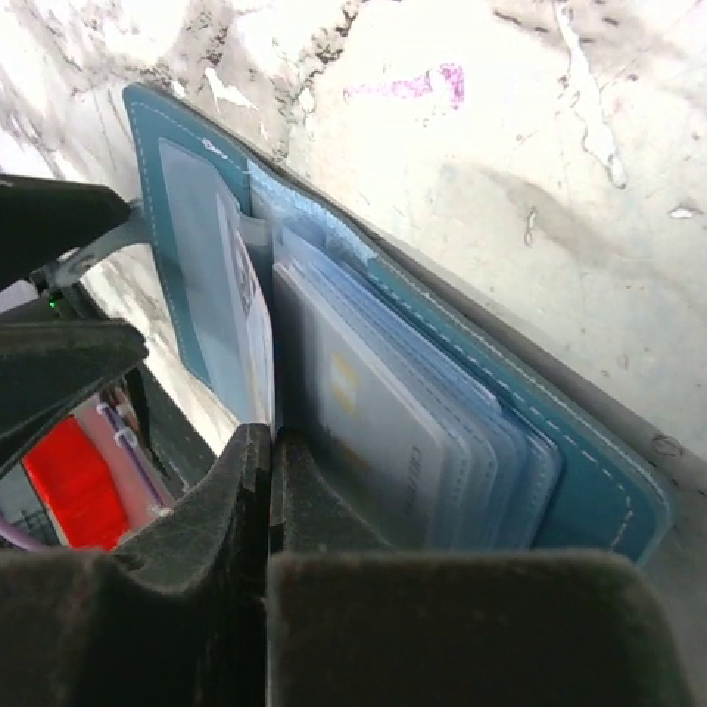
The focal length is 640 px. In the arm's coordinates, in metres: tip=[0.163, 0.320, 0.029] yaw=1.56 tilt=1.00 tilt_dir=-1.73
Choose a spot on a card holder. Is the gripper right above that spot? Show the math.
Card holder: pixel (609, 508)
Where the gripper would land: (335, 407)
Gap right in the image ≈ 0.066 m
Gap up in the image ≈ 0.040 m, ignoring height (the point only appears below the landing spot because of the viewpoint)
Image right, in the arm's axes = (cos(yaw), sin(yaw)) = (cos(1.56), sin(1.56)) = (0.011, 1.000)
Image up, in the arm's axes = (-sin(yaw), cos(yaw)) = (-1.000, 0.011)
Move = gap right × image right + gap up × image up = 0.066 × (0.011, 1.000) + 0.040 × (-1.000, 0.011) = (-0.039, 0.066) m
Goal = tip + move = (0.163, 0.320) + (-0.039, 0.066) = (0.124, 0.386) m
Distance to move = √((-0.039)² + 0.066²) = 0.077 m
Lined up (within 0.02 m)? 0.077 ≥ 0.02, so no
